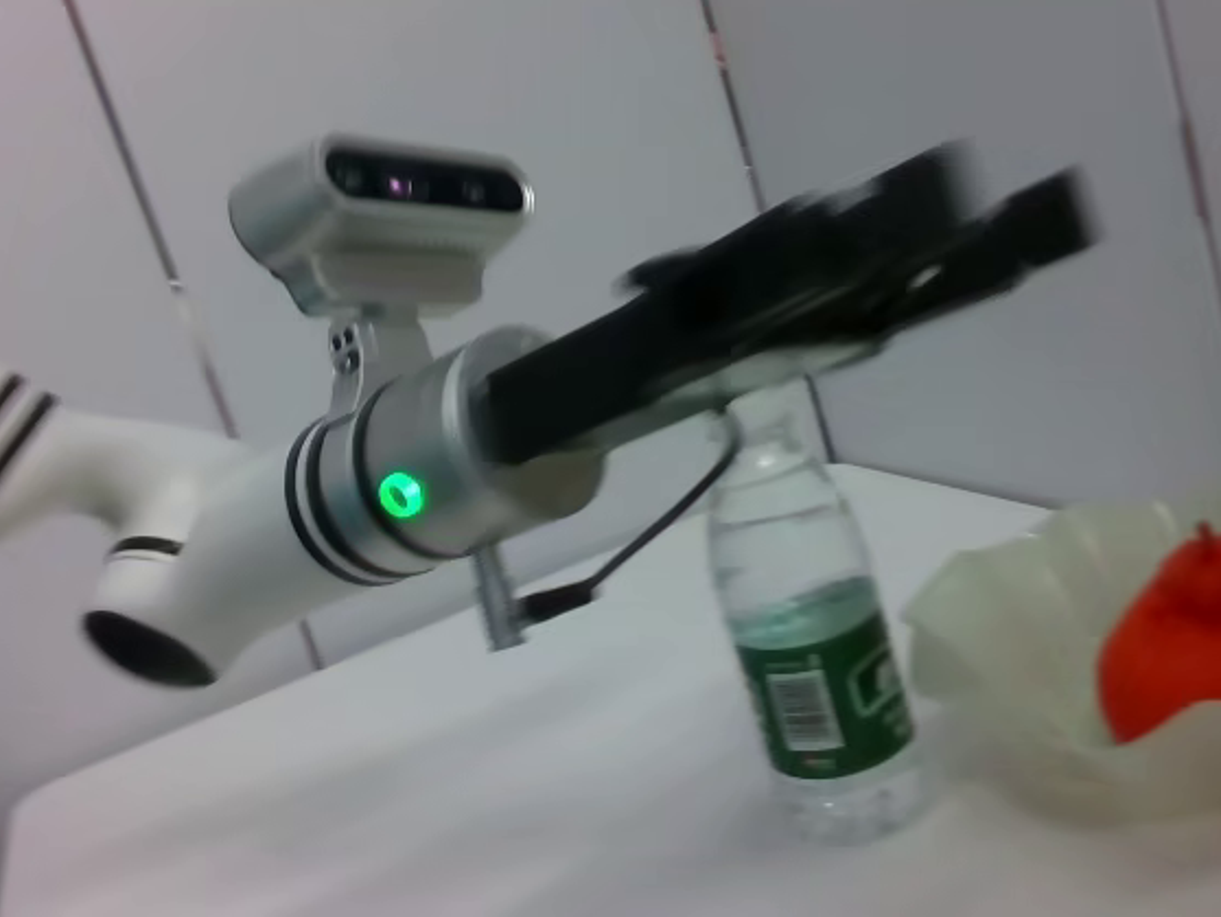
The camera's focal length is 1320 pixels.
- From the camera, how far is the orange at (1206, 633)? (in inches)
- Looks like 18.8 in.
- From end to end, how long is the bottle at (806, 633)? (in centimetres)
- around 16.1 cm
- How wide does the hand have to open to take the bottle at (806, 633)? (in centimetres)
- roughly 5.8 cm
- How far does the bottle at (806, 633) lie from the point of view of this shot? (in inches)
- Somewhere near 19.0 in.
